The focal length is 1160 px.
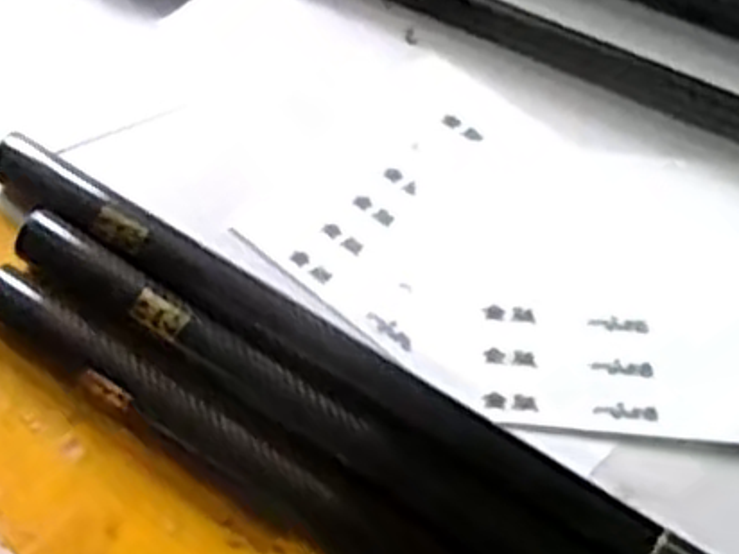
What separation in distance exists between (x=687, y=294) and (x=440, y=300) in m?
0.094

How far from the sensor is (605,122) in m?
0.525

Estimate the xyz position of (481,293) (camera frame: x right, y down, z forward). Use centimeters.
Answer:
(4.0, 0.7, 46.5)

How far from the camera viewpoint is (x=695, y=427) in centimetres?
44.7

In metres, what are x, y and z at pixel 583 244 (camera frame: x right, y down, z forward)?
(0.080, -0.011, 0.486)

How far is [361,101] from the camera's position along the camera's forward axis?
0.508m

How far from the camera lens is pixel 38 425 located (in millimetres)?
405

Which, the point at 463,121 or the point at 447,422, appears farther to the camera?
the point at 463,121

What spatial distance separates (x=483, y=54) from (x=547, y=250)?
99mm

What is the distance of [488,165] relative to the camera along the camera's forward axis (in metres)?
0.500

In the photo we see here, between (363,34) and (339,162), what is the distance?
0.071m

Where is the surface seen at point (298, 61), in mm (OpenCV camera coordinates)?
(-33, -91, 516)

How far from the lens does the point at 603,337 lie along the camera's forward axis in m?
0.463

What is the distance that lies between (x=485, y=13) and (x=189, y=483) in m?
0.254

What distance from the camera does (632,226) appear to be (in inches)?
19.51

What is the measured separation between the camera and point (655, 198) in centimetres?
50.6

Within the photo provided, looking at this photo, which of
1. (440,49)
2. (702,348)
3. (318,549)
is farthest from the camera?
(440,49)

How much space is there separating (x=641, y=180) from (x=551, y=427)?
0.122 meters

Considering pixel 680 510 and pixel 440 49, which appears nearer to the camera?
pixel 680 510

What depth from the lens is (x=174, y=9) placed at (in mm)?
526

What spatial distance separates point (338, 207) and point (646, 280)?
0.396ft

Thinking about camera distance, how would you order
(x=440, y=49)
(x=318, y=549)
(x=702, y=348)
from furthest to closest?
(x=440, y=49) → (x=702, y=348) → (x=318, y=549)

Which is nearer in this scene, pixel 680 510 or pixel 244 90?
pixel 680 510
